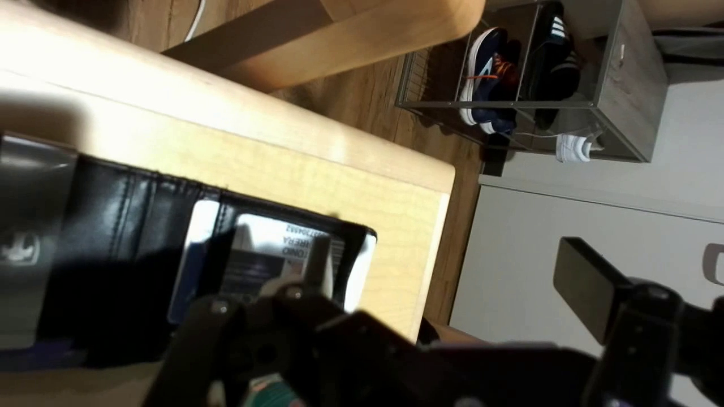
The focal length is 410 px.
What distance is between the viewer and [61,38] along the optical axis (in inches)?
5.73

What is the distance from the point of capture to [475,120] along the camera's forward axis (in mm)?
1266

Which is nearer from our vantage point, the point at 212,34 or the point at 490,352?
the point at 490,352

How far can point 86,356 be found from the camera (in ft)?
0.503

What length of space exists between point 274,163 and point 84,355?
11.3 centimetres

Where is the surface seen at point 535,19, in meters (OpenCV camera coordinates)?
(0.454, -0.495, 1.105)

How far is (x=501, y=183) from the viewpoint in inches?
70.20

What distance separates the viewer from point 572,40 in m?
1.142

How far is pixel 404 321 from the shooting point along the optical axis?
12.55 inches

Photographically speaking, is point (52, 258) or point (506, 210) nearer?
point (52, 258)

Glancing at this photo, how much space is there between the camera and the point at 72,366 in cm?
15.2

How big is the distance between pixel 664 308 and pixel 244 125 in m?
0.176

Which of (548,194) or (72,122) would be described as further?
(548,194)

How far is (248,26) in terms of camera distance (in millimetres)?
216

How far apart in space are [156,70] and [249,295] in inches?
4.08

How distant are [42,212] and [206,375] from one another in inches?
3.73

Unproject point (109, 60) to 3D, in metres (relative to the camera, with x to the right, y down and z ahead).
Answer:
(-0.096, -0.055, 0.156)
